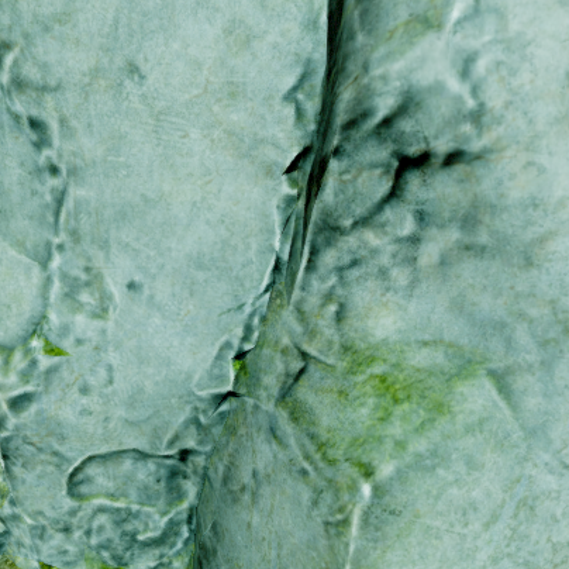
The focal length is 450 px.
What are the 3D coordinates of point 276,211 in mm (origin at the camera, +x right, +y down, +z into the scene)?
(-18, -158, 990)

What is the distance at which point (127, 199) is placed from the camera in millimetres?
988

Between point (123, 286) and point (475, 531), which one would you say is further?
point (123, 286)

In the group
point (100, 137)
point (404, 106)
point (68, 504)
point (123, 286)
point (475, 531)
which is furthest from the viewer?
point (68, 504)

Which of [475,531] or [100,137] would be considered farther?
[100,137]

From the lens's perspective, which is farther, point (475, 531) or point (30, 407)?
point (30, 407)

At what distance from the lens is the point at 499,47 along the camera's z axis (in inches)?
27.7

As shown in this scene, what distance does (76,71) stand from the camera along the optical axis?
92 cm

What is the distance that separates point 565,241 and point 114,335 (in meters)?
0.94

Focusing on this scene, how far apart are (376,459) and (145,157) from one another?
2.51ft

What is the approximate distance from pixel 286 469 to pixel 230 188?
603mm

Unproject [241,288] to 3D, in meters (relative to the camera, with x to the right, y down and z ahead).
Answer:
(-0.10, 0.01, 1.02)

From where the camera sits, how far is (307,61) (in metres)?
0.94

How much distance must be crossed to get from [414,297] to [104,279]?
69cm

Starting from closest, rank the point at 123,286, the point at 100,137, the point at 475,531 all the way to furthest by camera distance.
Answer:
the point at 475,531, the point at 100,137, the point at 123,286

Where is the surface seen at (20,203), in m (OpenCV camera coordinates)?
(-0.60, -0.18, 1.01)

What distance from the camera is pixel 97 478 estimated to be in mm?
1132

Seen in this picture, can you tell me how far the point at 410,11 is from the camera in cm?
72

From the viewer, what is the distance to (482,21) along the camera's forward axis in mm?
693

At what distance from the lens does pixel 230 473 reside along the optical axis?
1.04 metres

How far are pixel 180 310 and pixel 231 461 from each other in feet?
1.22

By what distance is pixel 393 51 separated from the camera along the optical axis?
0.74 meters

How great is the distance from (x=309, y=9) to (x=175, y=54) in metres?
0.29
